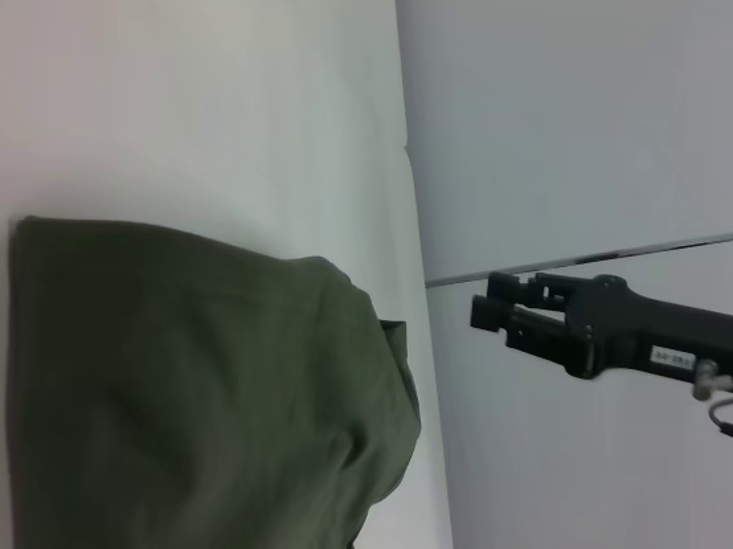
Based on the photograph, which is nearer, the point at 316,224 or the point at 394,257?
the point at 316,224

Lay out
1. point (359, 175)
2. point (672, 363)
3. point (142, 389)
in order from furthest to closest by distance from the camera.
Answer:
point (359, 175)
point (672, 363)
point (142, 389)

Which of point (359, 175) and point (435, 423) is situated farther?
point (435, 423)

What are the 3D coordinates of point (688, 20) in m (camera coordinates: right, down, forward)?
(0.329, -0.260, 0.838)

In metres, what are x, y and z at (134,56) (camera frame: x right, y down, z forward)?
(-0.101, -0.095, 0.355)

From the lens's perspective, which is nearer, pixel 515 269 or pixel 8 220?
pixel 8 220

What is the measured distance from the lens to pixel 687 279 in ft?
2.620

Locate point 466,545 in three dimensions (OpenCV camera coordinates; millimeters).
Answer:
(102, 278, 823)

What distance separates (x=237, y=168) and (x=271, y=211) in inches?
1.80

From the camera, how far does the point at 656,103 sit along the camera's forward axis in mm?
833

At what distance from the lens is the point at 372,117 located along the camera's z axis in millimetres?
753

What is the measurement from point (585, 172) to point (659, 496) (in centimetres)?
33.1

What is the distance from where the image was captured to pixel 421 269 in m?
0.852

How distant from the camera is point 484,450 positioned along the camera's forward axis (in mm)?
835

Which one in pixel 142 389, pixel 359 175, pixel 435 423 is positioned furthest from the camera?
pixel 435 423

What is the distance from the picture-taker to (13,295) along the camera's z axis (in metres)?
0.258

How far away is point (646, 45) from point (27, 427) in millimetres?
773

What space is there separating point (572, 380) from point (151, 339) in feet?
2.073

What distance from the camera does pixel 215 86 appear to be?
0.429 m

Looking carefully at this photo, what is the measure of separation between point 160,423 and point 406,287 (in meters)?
0.529

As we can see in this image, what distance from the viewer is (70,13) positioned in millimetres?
314

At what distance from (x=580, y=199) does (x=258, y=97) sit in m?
0.458

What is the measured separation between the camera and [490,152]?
88.1 cm
